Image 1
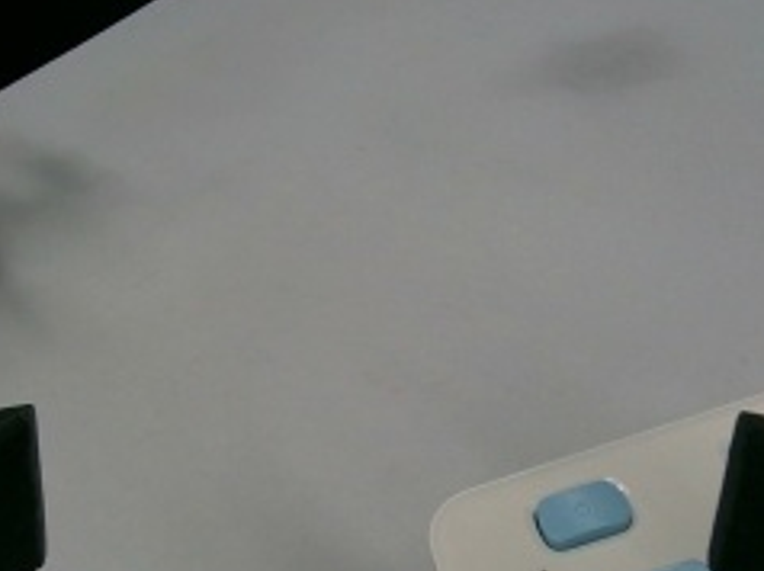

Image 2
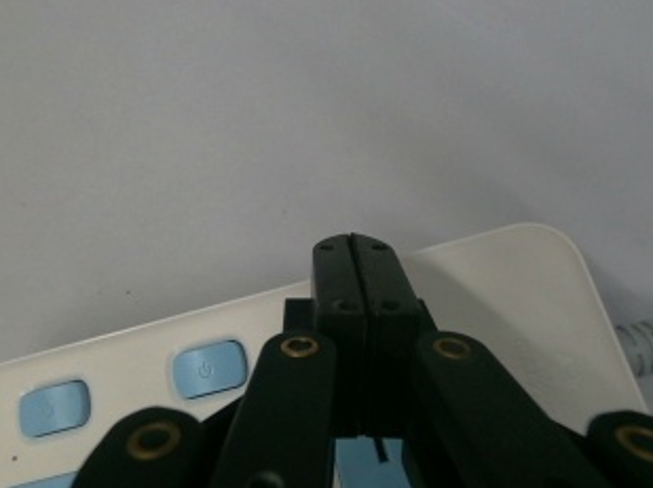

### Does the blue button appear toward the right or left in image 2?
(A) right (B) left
(B) left

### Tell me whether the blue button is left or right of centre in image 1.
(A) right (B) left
(A) right

